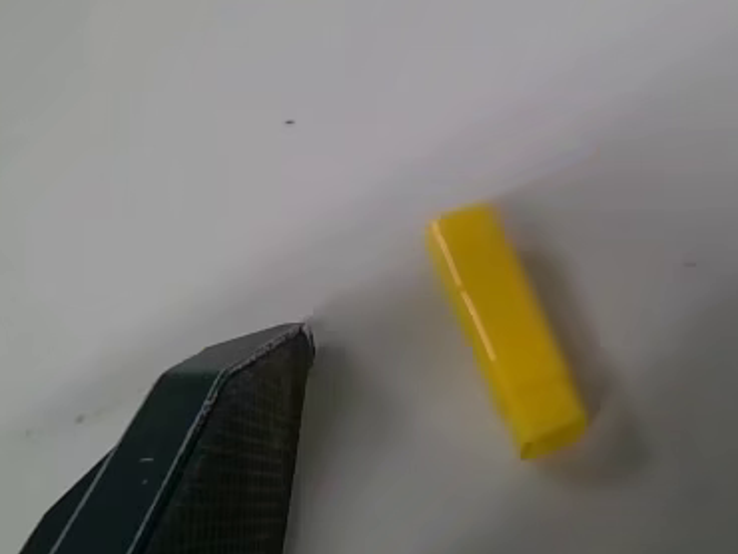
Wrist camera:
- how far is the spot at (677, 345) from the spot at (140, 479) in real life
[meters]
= 0.072
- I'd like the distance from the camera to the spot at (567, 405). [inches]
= 3.8
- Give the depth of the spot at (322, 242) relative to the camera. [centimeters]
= 11.8
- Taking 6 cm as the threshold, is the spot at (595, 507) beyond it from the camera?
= yes
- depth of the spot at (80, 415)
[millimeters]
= 108
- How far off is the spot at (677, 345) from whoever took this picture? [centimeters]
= 10.4
